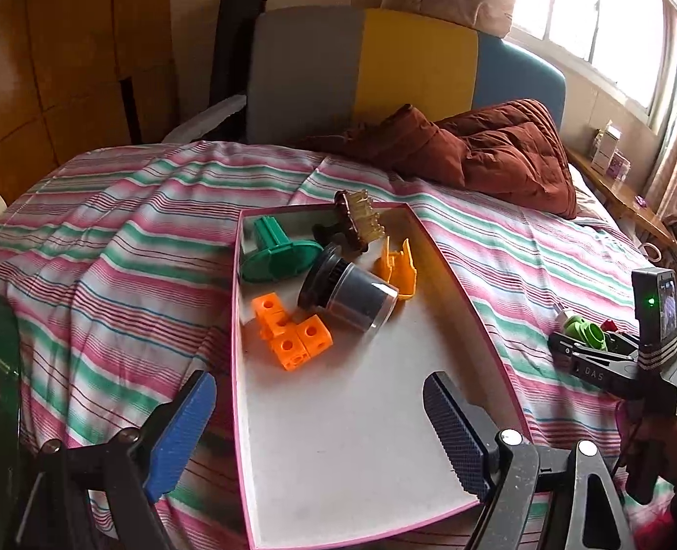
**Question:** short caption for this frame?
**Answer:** Gripper over small items in a box

**Question:** Which is nearer to us in this shot, the surface at column 466, row 209 or the tray seen at column 443, row 270?
**Answer:** the tray seen at column 443, row 270

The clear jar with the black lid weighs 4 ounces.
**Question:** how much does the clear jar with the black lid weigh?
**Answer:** It weighs 4 ounces.

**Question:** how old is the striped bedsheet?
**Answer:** Can't tell the sheet's age from the photo.

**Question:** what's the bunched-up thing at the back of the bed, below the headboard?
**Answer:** a reddish-brown quilted blanket or jacket

